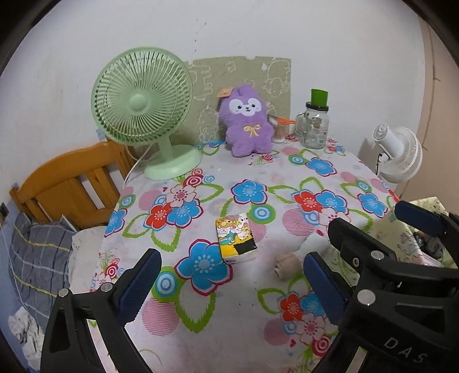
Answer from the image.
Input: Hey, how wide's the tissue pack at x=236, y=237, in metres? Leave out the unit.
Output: 0.051
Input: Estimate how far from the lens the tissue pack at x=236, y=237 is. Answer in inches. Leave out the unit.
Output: 10.0
